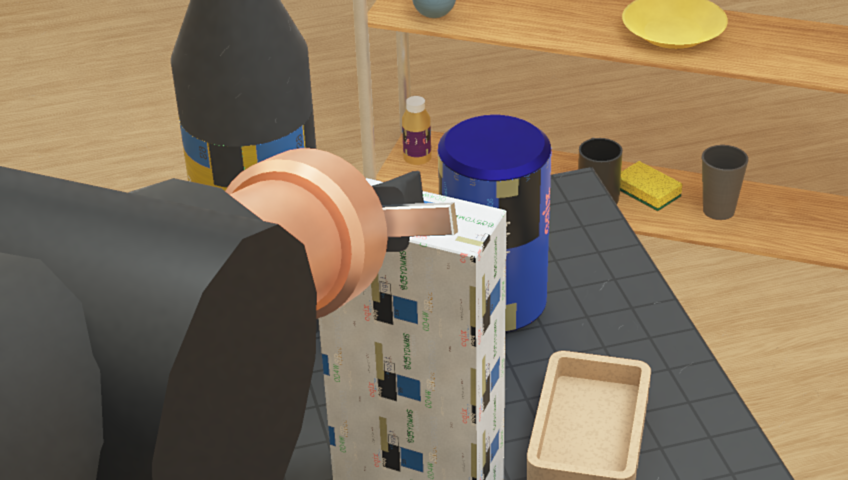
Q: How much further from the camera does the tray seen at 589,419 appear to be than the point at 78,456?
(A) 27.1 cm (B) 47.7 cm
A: B
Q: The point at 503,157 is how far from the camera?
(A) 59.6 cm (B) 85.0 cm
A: B
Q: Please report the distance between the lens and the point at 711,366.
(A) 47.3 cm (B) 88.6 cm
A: B
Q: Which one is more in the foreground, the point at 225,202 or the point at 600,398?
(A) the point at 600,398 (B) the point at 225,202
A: B
